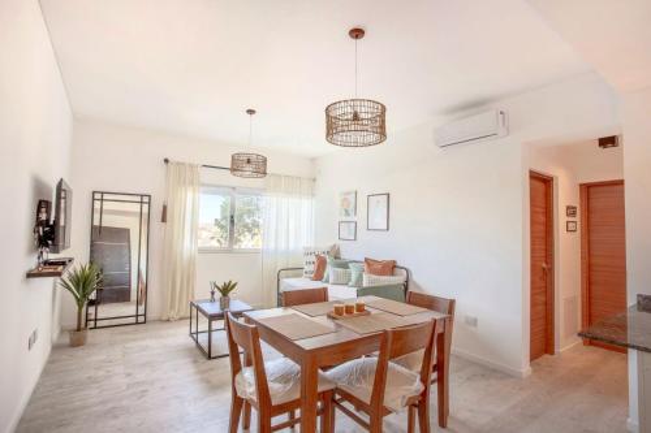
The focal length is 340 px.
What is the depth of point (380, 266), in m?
4.264
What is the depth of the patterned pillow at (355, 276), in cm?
448.0
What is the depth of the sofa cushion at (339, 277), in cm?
464.5
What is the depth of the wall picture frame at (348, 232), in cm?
520.5
